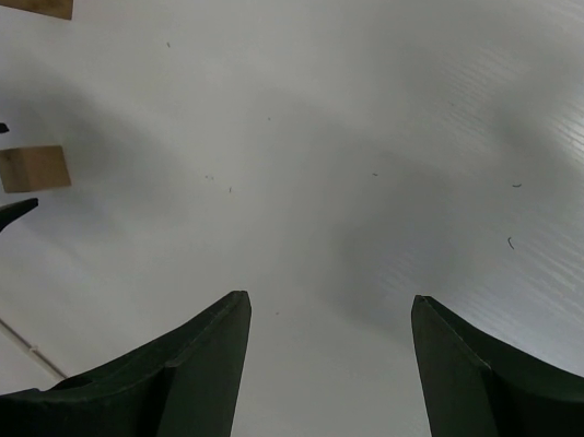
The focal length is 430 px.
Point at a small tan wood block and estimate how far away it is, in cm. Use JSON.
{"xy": [34, 168], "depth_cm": 28.9}
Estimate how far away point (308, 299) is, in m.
0.259
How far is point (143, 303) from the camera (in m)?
0.317
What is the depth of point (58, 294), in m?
0.355
